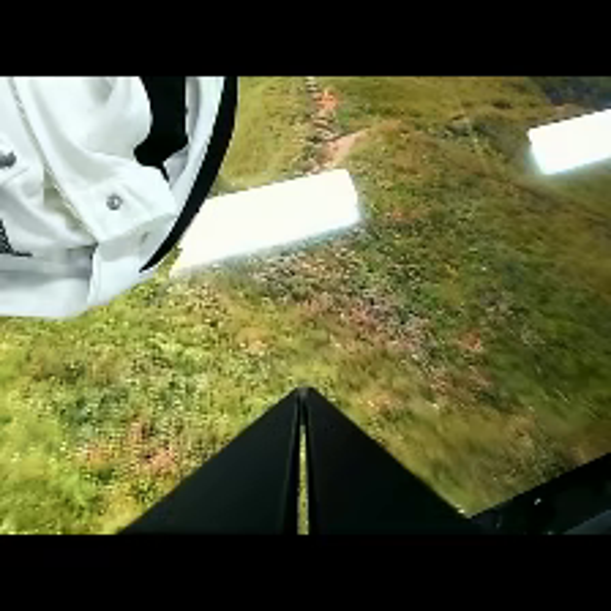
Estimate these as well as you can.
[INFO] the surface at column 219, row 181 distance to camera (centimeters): 53
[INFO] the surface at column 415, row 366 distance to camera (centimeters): 53
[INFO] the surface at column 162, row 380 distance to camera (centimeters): 48
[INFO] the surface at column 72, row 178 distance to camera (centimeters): 46
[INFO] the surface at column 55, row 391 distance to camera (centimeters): 46
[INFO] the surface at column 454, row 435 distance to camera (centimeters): 52
